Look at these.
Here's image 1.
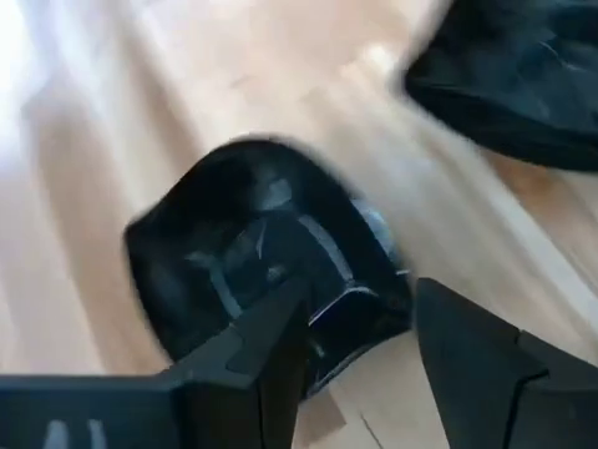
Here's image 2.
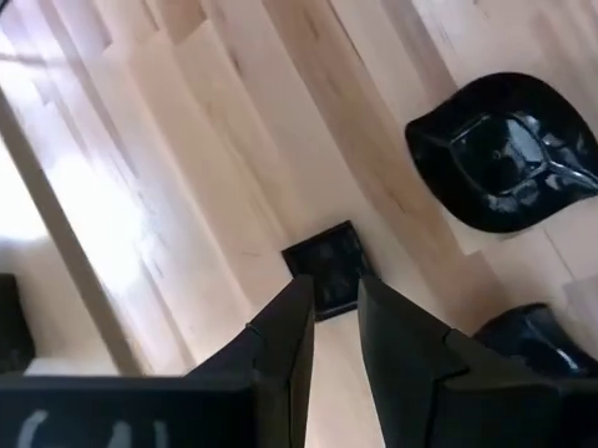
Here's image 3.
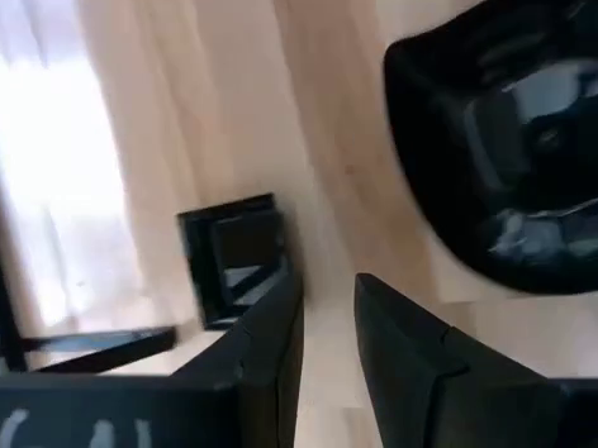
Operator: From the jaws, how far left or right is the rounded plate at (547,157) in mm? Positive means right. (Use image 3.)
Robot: +64
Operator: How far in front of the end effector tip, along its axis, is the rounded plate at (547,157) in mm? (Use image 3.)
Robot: 23
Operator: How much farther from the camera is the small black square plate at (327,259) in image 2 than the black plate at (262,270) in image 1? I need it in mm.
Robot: 170
